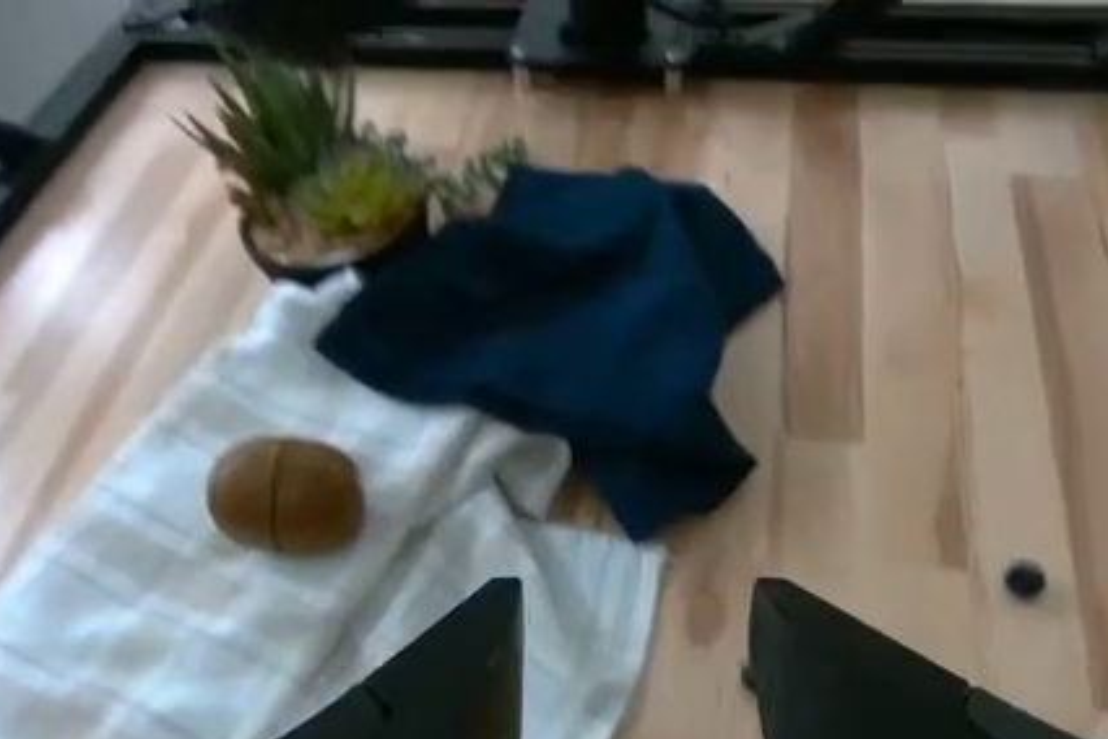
Q: If the brown kiwi were pushed sideways toward the image's nearest edge, would it go right or left?
1. right
2. left
A: 2.
Q: If the photo were rotated 360 degrees, which side would the brown kiwi end up on, left or right?
1. right
2. left
A: 2.
